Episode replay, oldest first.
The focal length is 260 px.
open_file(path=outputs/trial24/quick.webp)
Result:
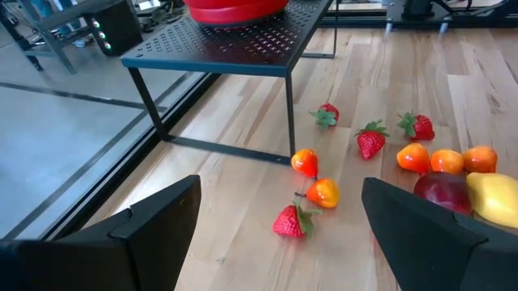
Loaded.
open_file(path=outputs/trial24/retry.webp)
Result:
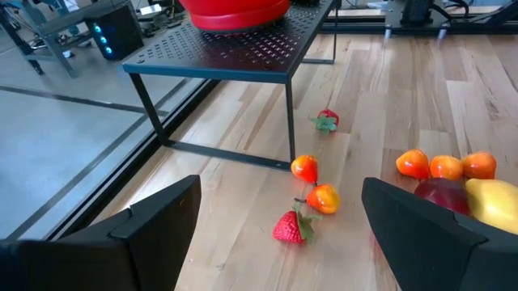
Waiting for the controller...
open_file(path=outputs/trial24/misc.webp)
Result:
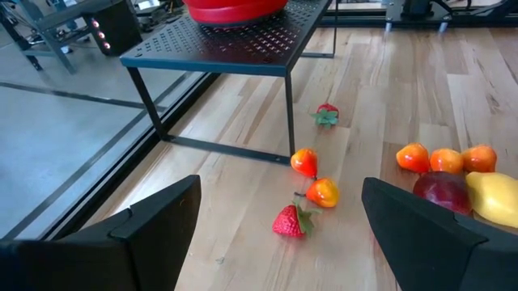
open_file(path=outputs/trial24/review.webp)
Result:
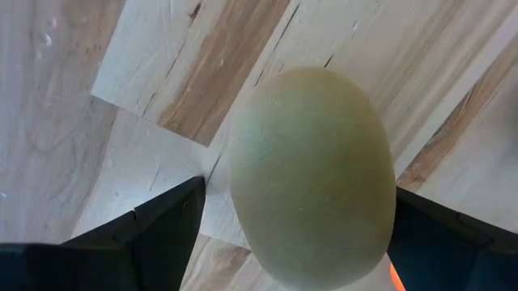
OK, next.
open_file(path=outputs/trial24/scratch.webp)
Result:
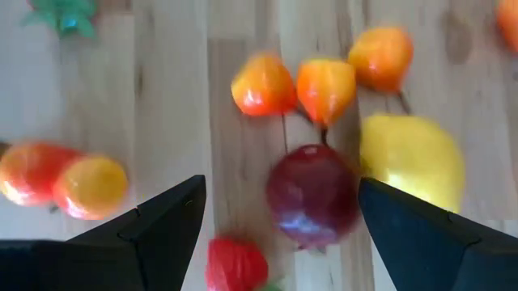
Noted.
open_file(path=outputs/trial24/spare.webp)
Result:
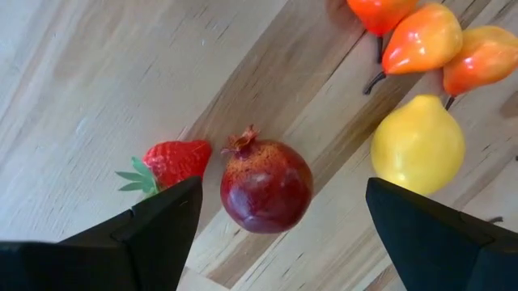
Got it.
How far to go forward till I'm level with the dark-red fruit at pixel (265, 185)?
0.8 centimetres
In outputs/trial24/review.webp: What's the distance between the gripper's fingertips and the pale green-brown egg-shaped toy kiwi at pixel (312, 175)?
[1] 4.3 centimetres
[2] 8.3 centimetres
[1]
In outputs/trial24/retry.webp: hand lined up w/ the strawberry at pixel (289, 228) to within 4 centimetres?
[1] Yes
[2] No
[2]
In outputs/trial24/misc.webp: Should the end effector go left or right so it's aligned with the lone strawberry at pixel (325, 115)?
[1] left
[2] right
[2]
